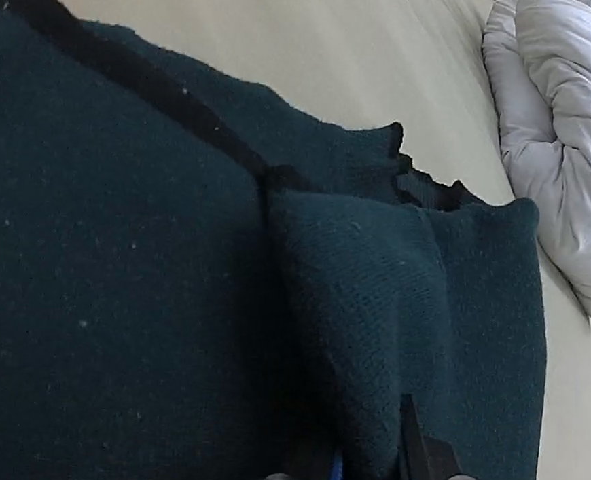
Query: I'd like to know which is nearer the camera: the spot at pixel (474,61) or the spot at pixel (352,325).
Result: The spot at pixel (352,325)
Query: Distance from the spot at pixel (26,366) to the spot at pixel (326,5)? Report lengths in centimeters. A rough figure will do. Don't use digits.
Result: Twenty-six centimetres
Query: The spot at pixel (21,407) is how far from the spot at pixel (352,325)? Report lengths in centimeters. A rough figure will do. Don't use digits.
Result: Eight centimetres
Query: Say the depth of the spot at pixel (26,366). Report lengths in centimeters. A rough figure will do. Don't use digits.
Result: Seven centimetres
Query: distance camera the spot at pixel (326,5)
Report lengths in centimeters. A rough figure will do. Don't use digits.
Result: Twenty-five centimetres
